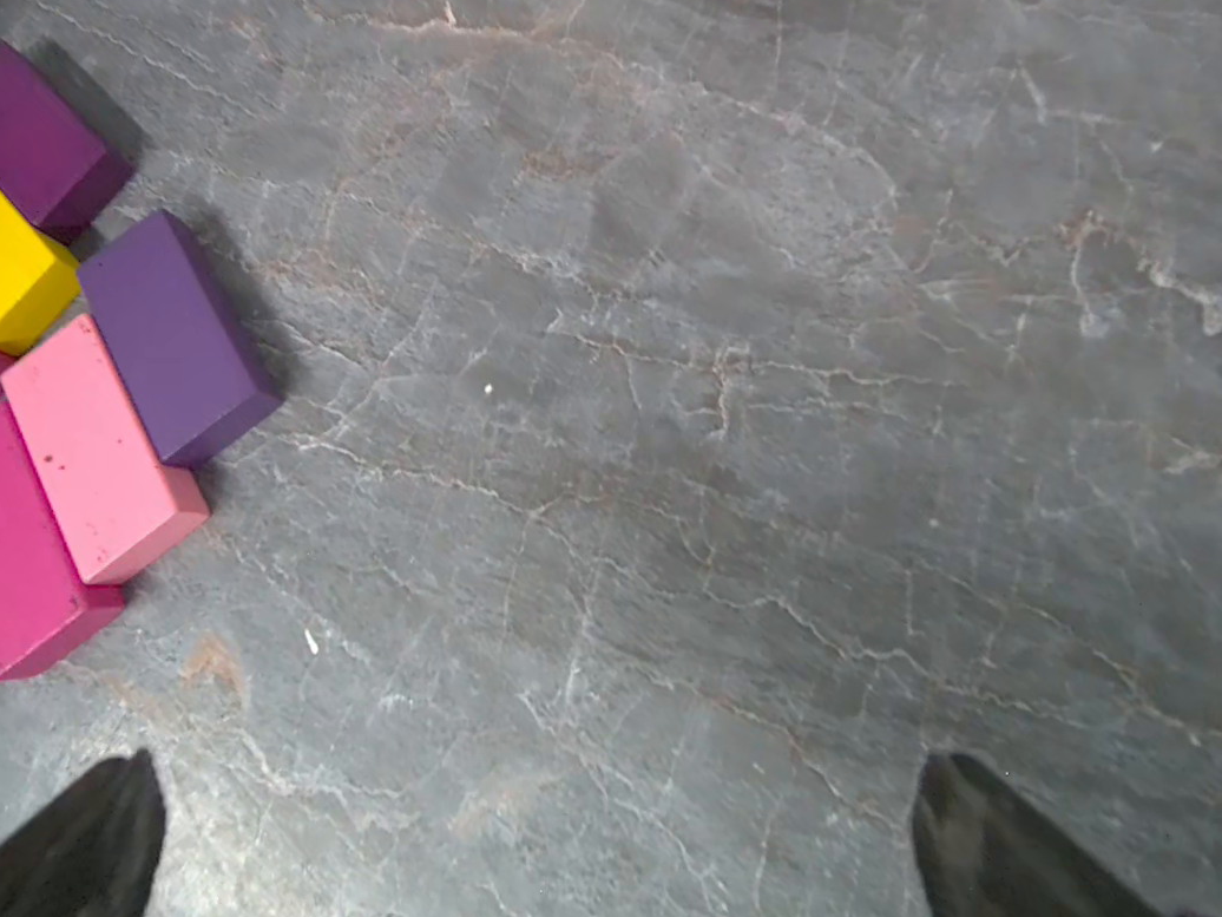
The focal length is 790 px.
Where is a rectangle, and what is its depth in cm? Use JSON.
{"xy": [125, 502], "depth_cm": 19.6}
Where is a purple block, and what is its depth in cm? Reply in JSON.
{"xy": [188, 364], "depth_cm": 20.3}
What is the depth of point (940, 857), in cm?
9.5
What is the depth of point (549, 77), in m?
0.22
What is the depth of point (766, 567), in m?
0.18
